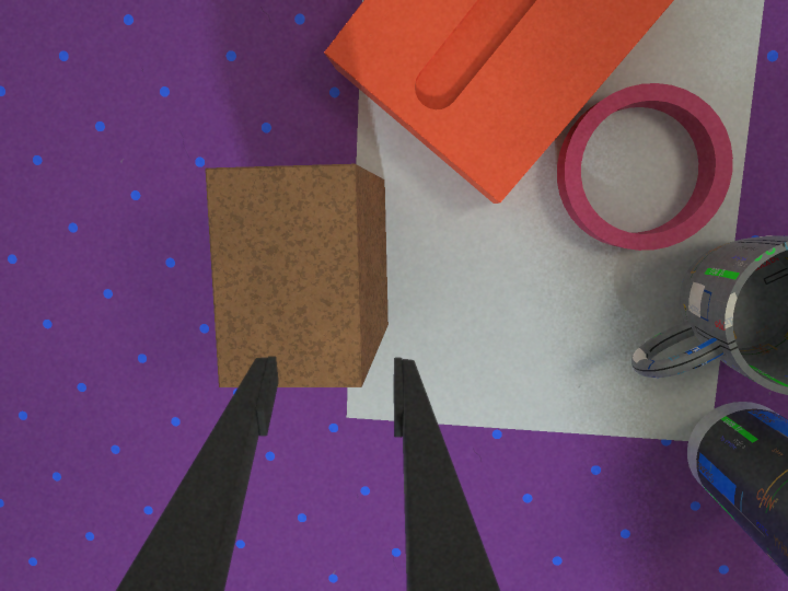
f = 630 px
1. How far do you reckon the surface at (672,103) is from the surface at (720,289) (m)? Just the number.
0.11
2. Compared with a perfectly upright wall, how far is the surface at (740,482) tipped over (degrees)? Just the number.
0
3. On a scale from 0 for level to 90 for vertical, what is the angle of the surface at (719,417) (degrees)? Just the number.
89
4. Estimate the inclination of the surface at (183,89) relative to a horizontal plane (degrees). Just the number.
0
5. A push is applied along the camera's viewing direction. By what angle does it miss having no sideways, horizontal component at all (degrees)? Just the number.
9
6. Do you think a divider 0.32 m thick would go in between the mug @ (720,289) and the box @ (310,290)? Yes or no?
No
